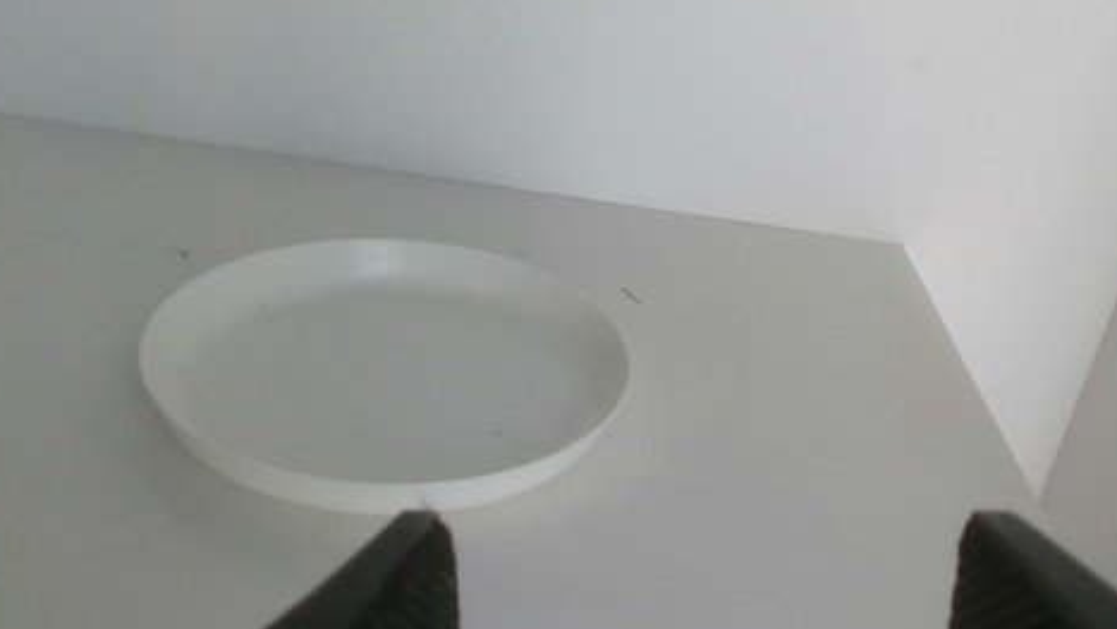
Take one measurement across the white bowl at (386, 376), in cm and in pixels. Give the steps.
Physical size ≈ 18.2 cm
Opposite edges: (144, 376), (627, 376)
Apparent size = 627 - 144 = 483 px
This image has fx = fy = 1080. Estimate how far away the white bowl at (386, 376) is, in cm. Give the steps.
Distance from the camera = focal length * physical size / apparent size = 1080 * 18.2 / 483 = 40.7 cm
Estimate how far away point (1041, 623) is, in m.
0.095
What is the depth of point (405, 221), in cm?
58.9
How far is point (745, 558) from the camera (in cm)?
37.8
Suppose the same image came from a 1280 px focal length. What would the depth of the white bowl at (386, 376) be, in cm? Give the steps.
Distance from the camera = focal length * physical size / apparent size = 1280 * 18.2 / 483 = 48.2 cm
